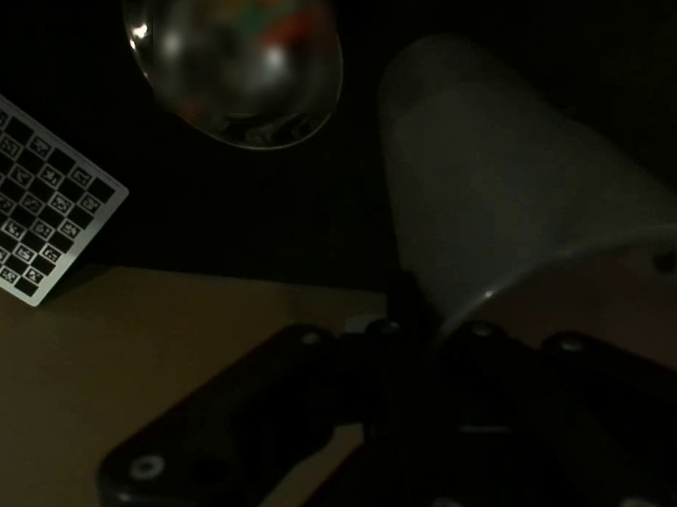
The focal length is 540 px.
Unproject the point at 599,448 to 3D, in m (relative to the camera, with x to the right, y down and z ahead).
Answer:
(0.039, 0.030, 0.084)

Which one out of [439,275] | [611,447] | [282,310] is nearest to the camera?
[611,447]

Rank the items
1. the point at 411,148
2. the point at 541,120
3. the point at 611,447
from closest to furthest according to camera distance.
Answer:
the point at 611,447, the point at 541,120, the point at 411,148

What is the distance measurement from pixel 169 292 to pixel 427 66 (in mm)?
387

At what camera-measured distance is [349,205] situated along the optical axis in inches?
16.33

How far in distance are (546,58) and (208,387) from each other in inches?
10.79

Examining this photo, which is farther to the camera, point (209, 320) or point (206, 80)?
point (209, 320)

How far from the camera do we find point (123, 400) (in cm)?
46.5

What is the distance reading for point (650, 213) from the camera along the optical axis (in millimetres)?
125

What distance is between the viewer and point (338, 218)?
0.428m

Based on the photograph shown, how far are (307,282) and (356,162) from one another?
0.501 ft

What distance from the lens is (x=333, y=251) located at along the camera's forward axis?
0.458 metres

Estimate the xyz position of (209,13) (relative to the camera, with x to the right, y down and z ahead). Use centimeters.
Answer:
(-7.2, -13.4, 29.8)

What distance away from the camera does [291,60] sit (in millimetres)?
307

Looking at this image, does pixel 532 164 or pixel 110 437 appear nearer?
pixel 532 164

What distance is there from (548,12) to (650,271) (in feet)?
0.538

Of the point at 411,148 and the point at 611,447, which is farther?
the point at 411,148

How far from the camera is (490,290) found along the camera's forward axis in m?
0.125

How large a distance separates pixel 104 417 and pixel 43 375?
9.3cm

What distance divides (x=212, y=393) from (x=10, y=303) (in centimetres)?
57.7

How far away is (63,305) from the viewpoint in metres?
0.558

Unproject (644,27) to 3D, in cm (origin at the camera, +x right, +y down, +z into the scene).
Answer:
(15.1, -11.2, 27.7)

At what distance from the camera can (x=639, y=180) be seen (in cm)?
13.9
